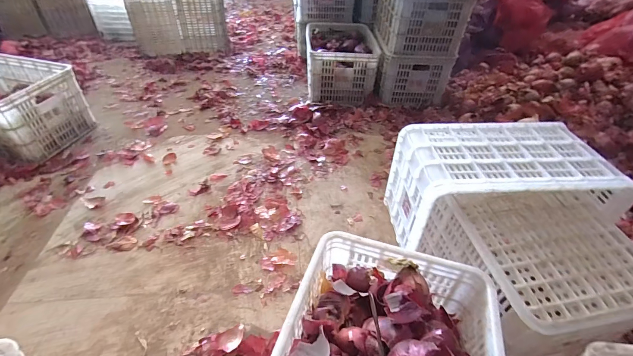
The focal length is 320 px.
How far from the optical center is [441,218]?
31.09 inches

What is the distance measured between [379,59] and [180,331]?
1.231m

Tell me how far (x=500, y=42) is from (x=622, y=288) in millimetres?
1445

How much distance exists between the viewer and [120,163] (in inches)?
43.28

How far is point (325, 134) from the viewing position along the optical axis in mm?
1310

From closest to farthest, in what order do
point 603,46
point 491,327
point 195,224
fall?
point 491,327 → point 195,224 → point 603,46

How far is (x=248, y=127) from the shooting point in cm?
131.6

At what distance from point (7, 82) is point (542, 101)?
1976 mm

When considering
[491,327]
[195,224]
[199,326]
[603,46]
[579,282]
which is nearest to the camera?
[491,327]

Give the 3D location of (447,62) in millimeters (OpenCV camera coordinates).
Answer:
(542, -476, 1303)

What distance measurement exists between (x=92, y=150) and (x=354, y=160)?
0.949 m

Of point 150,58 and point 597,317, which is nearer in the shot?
point 597,317

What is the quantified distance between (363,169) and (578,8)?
1.542 m

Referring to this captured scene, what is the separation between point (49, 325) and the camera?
27.77 inches

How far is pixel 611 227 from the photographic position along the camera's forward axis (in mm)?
681

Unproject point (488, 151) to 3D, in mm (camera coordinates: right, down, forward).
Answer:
(437, -66, 803)

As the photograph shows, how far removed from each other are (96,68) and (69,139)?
503mm

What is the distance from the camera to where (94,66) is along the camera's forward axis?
1.437 meters

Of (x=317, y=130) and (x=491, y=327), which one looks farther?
(x=317, y=130)

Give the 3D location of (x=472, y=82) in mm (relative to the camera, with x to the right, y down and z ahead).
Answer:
(712, -434, 1443)

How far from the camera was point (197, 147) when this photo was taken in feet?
3.993

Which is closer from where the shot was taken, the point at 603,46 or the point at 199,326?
the point at 199,326

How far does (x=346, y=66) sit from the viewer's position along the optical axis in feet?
4.399
